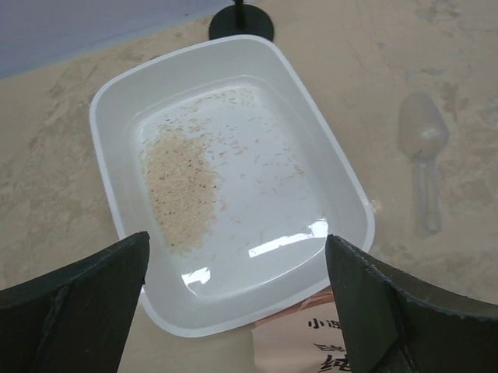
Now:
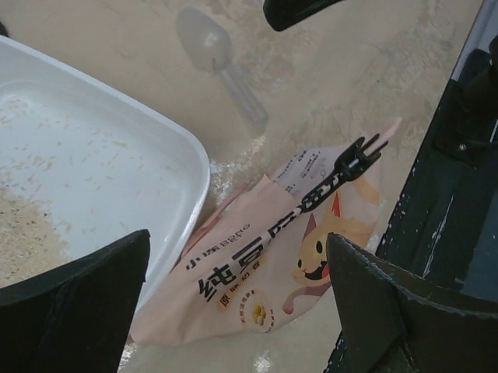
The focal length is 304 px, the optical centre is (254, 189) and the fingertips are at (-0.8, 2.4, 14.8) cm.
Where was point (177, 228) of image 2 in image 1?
[303, 271]
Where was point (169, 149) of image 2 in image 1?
[337, 202]
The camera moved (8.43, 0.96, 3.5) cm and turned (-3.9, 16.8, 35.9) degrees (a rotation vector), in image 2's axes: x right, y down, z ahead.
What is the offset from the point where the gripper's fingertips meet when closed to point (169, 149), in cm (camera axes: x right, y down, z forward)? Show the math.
In image 1: (337, 202)
Lens distortion: small
Corrected for the turn = (337, 202) rotated by (3.9, -16.8, -35.9) degrees = (237, 159)
Shift in x = 237 - 169 = 68 px
Pixels from centre = 237 - 254 = -17 px
Depth = (focal length · move right - pixels from centre · move ahead) / shift = (304 · 8.43 - (-17) · 3.5) / 68 = (2562.72 - (-59.5)) / 68 = 2622.22 / 68 = 38.6 cm
Right of the camera = (x - centre x) · depth / focal length = (169 - 254) · 38.6 / 304 = -10.8 cm
Down from the camera = (y - centre y) · depth / focal length = (149 - 189) · 38.6 / 304 = -5.1 cm
Offset = (right, down, depth) - fingertips = (-10.8, -5.1, 38.6) - (-0.8, 2.4, 14.8) = (-10.0, -7.5, 23.8) cm
Between the fingers? no
